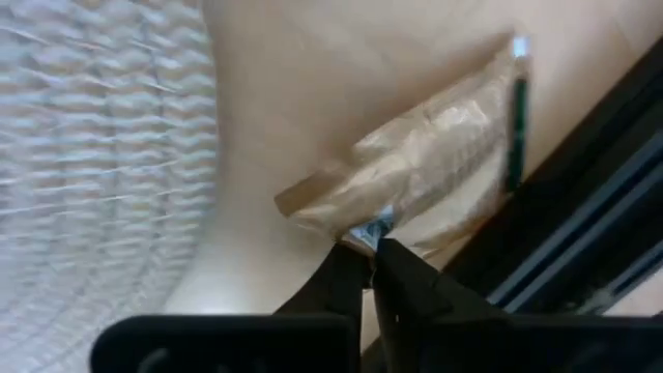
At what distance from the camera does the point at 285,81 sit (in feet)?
0.269

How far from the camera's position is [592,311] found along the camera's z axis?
16.1cm

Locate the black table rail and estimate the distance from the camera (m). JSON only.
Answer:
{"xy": [579, 207], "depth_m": 0.120}

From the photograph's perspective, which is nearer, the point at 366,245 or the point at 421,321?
the point at 421,321

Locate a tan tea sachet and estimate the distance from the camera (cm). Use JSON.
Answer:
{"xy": [430, 170], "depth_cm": 9.9}

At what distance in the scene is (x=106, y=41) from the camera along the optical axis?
0.065 meters

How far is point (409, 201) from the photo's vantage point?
10.1 centimetres

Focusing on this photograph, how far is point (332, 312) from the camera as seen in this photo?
0.058 metres

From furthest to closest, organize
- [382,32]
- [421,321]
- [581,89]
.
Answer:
[581,89] → [382,32] → [421,321]

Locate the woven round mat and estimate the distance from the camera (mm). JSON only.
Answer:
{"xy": [98, 155], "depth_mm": 76}

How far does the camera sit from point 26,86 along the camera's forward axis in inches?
2.57

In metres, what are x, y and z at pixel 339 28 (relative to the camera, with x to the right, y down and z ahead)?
(0.001, -0.038, 0.078)

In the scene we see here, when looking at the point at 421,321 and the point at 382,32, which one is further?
the point at 382,32

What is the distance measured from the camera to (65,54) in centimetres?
6.4

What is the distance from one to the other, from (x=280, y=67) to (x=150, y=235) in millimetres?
56

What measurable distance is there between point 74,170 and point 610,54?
0.496 ft

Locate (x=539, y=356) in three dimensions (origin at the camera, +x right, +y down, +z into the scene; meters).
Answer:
(0.022, 0.018, 0.035)

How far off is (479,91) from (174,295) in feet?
0.362

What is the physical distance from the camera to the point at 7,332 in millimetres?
96

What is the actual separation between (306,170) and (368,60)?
0.110ft
